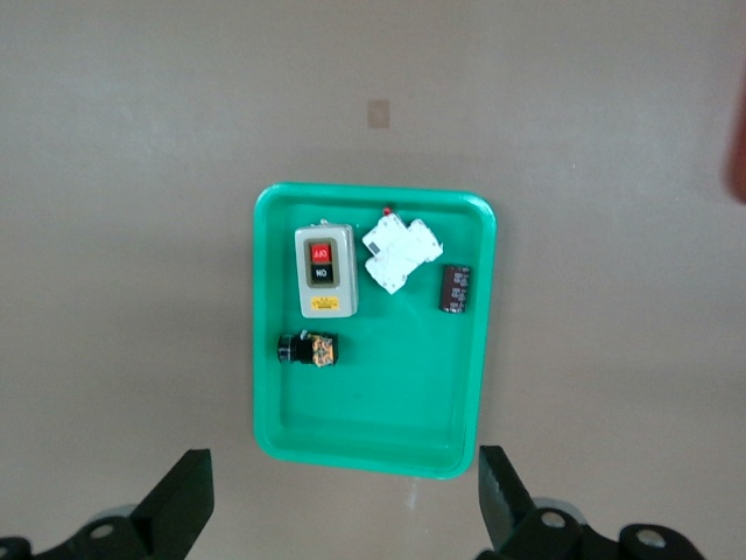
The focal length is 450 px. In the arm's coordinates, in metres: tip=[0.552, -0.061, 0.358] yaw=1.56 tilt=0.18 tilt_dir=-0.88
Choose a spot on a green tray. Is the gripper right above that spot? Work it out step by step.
Green tray: at (394, 408)
Where the gripper would land: (410, 276)
Gap right in the image: about -0.019 m
Gap up in the image: about -0.163 m
Image right, in the arm's axes = (cos(yaw), sin(yaw)) = (cos(1.56), sin(1.56)) = (0.011, 1.000)
Image up, in the arm's axes = (-sin(yaw), cos(yaw)) = (-1.000, 0.011)
Move = gap right * image right + gap up * image up = -0.019 * (0.011, 1.000) + (-0.163) * (-1.000, 0.011) = (0.163, -0.021) m
Goal = tip + move = (0.552, -0.061) + (0.163, -0.021) = (0.715, -0.082) m
Length of the move = sqrt(0.163^2 + (-0.021)^2) = 0.164 m
Lined up (within 0.02 m)? 0.164 >= 0.02, so no
